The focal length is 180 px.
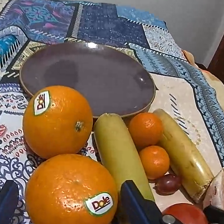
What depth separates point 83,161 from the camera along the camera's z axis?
115mm

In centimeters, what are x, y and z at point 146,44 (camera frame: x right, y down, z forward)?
(10.1, -18.6, 47.4)

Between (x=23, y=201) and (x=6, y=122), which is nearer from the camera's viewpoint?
(x=23, y=201)

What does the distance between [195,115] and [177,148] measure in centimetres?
13.7

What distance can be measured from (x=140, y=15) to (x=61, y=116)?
1.930 feet

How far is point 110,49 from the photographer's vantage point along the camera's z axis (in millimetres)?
319

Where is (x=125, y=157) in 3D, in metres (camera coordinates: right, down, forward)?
(0.013, 0.038, 0.150)

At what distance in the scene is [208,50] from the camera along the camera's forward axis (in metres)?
2.017

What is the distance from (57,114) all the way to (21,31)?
0.922ft

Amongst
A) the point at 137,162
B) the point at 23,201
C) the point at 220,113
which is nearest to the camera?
the point at 23,201

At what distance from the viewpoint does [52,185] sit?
9.6 centimetres

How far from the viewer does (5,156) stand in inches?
5.65

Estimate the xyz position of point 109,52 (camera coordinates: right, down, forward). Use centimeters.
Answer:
(-0.1, -10.8, 31.6)

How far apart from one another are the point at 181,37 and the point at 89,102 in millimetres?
1888

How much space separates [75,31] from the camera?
421mm

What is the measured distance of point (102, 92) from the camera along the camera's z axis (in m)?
0.247

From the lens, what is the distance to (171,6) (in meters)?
1.422

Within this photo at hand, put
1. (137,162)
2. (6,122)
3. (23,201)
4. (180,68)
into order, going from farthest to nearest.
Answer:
(180,68) → (6,122) → (137,162) → (23,201)

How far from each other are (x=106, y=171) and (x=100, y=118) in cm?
7.1

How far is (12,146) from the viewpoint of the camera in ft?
0.504

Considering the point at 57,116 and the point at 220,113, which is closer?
the point at 57,116
